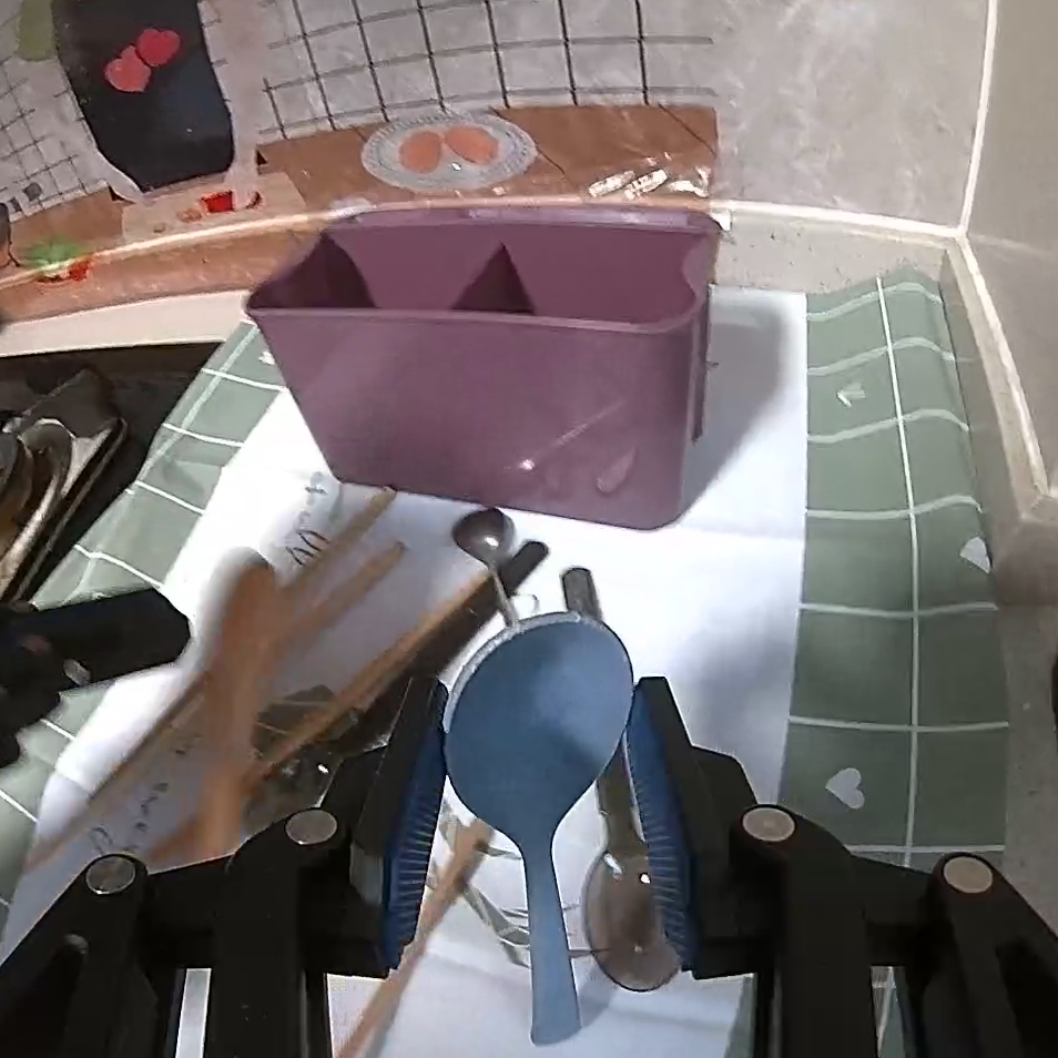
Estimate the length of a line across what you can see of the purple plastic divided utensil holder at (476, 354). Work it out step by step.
True span ~ 13.3 cm
Edge pixels: (462, 501), (488, 207)
Span in pixels = sqrt((488 - 462)**2 + (501 - 207)**2) = 295 px
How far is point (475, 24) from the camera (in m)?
0.30
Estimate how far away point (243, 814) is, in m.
0.23
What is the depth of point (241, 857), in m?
0.07
